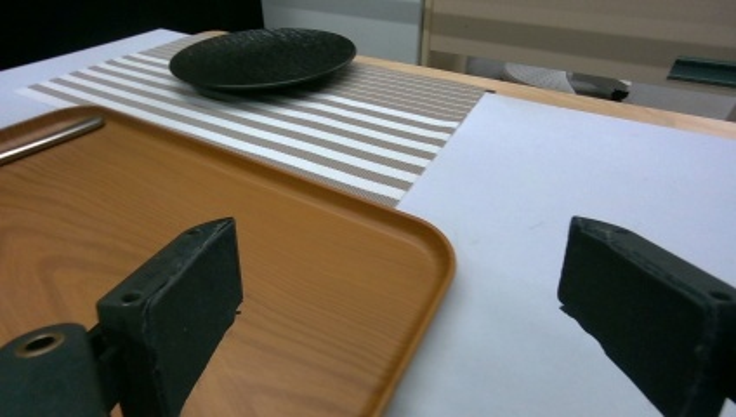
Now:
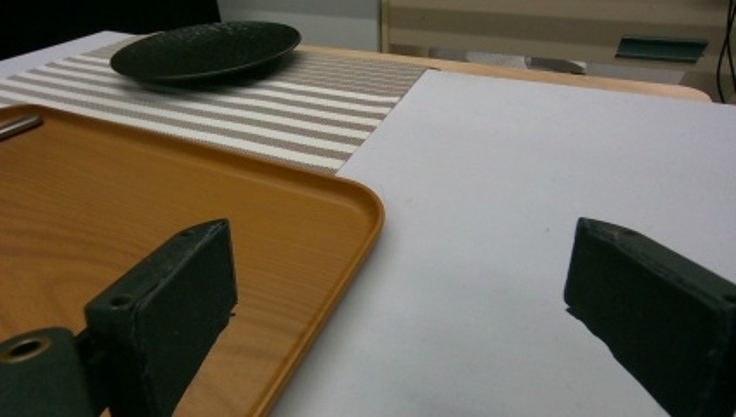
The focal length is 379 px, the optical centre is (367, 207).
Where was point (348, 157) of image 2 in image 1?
[408, 187]
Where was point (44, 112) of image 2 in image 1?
[106, 114]
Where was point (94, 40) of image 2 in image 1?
[151, 38]
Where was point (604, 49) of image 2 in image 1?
[656, 70]
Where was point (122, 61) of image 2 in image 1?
[180, 65]
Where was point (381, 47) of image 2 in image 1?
[420, 54]
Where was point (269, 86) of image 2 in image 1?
[325, 99]
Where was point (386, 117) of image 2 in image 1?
[445, 144]
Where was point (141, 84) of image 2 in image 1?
[197, 89]
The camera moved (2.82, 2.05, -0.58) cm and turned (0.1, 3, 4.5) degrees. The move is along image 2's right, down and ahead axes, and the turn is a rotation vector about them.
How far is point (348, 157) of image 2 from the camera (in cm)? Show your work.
Match in image 1: (408, 187)
Lens distortion: small
Corrected for the turn = (408, 187) rotated by (-0.1, -3, -4.5) degrees = (386, 185)
Parallax in x = 386 - 348 = 38 px
Pixels from centre = 386 - 367 = 19 px
Depth = (focal length × move right - pixels from centre × move ahead) / parallax = (379 × 2.82 - 19 × (-0.58)) / 38 = (1068.78 - (-11.02)) / 38 = 1079.8 / 38 = 28.4 cm
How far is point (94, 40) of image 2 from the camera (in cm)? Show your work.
Match in image 1: (151, 38)
Lens distortion: small
Corrected for the turn = (151, 38) rotated by (-0.1, -3, -4.5) degrees = (111, 52)
Parallax in x = 111 - 94 = 17 px
Pixels from centre = 111 - 367 = -256 px
Depth = (focal length × move right - pixels from centre × move ahead) / parallax = (379 × 2.82 - (-256) × (-0.58)) / 17 = (1068.78 - 148.48) / 17 = 920.3 / 17 = 54.1 cm
